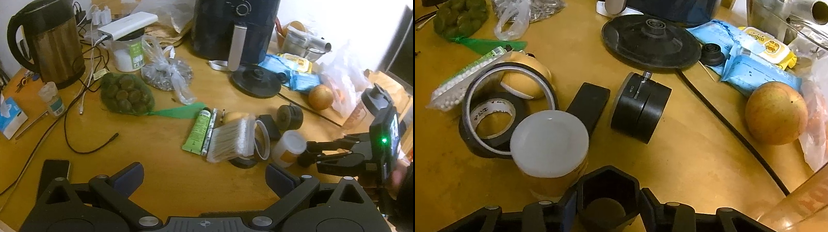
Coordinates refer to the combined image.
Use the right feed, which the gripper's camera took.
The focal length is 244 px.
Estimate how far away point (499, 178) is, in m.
0.200
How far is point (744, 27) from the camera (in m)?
0.368
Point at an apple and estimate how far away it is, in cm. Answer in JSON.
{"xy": [775, 113], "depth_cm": 22.0}
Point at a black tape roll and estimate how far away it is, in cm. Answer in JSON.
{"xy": [490, 121], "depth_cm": 23.5}
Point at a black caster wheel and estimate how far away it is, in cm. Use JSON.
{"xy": [640, 111], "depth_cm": 20.4}
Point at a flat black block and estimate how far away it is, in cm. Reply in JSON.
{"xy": [590, 105], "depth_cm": 24.5}
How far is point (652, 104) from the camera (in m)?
0.202
